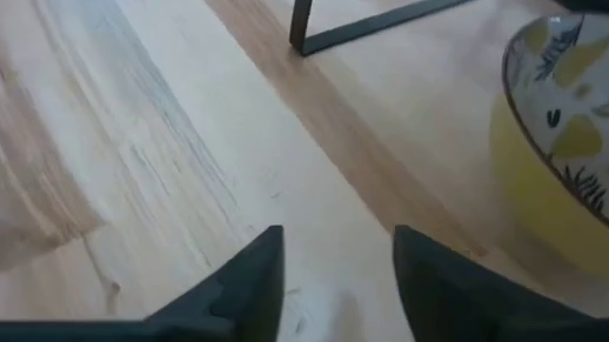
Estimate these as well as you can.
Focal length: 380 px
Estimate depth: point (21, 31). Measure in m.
0.185 m.
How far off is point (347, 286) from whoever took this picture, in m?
0.137 m.
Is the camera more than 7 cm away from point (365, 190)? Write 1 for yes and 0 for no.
1
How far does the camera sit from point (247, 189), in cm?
15.3 cm.
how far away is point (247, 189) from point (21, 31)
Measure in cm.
14.2 cm.
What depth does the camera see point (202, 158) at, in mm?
159 mm.
